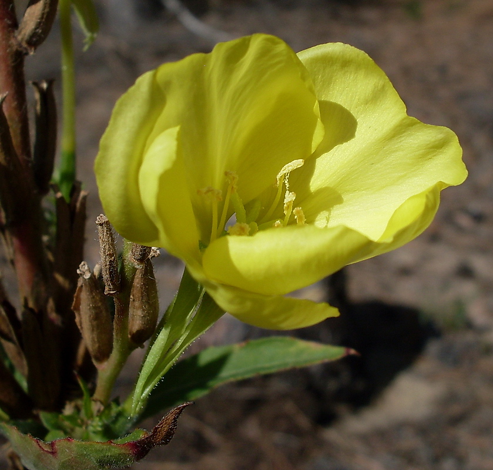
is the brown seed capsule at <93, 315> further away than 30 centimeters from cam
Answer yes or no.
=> No
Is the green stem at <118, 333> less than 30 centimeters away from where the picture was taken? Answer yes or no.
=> Yes
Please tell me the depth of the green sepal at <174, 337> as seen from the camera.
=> 14.8 centimeters
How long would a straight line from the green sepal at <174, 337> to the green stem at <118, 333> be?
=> 1.4 centimeters
